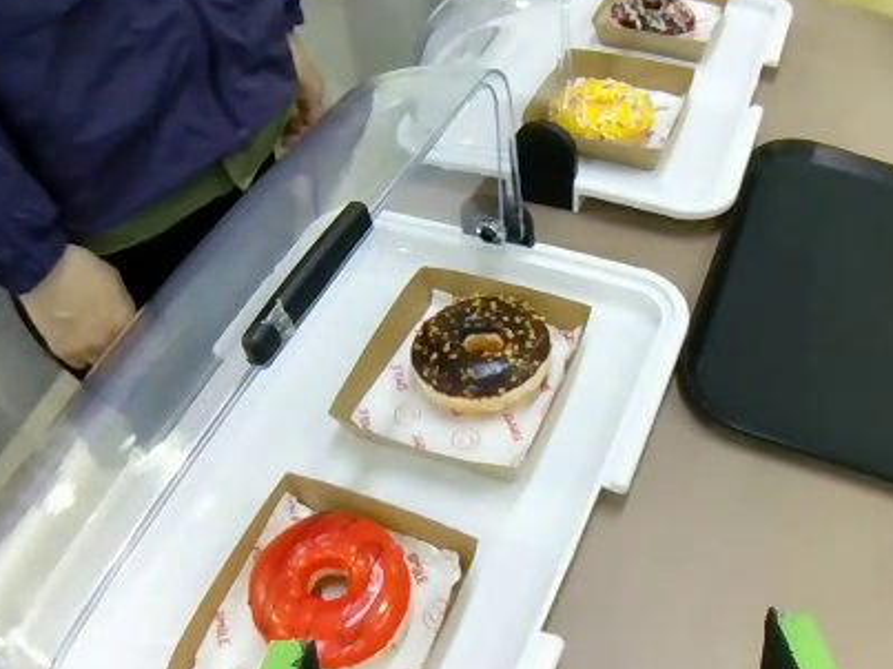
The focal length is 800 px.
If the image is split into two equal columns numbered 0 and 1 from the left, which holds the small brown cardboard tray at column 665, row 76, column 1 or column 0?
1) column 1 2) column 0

1

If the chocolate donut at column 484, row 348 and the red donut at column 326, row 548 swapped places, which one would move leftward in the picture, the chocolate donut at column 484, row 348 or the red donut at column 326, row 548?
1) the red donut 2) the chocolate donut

2

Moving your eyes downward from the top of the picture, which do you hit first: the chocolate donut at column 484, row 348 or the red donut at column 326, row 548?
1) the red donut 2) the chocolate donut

2

